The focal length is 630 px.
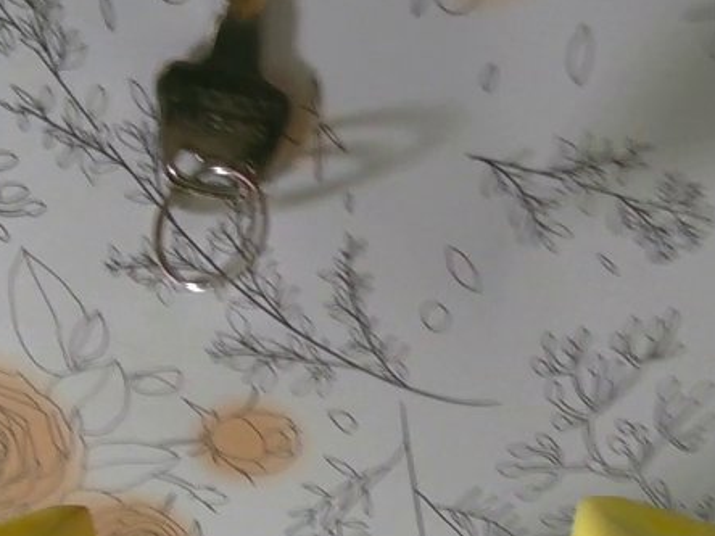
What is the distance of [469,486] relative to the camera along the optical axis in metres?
0.147

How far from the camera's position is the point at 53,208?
0.112 meters

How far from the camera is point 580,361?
0.141 m

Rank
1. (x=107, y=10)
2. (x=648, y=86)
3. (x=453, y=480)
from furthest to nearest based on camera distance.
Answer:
(x=453, y=480) → (x=648, y=86) → (x=107, y=10)

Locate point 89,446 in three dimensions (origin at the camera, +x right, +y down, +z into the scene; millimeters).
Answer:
(-57, 38, 127)

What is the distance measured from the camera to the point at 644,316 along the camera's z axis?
0.461 ft

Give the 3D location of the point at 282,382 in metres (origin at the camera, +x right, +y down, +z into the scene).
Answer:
(-0.016, 0.024, 0.130)

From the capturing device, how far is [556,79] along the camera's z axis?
0.398ft

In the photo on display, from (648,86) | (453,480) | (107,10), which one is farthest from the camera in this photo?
(453,480)

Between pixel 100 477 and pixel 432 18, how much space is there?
114mm

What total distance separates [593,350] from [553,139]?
1.90 inches

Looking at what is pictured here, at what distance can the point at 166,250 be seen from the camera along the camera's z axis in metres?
0.118

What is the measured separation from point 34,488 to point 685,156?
152mm

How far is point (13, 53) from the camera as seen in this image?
103 mm

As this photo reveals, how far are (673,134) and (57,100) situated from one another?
11.7 centimetres

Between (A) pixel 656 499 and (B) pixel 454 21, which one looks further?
(A) pixel 656 499

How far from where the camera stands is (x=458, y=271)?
13.0 cm

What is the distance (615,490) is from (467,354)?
57 mm

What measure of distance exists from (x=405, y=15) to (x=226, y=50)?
0.105ft

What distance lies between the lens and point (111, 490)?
13.1 centimetres

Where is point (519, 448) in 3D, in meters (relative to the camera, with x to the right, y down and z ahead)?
(0.038, 0.042, 0.146)

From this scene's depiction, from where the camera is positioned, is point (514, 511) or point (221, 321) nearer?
point (221, 321)

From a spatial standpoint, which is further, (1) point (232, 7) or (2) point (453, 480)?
(2) point (453, 480)
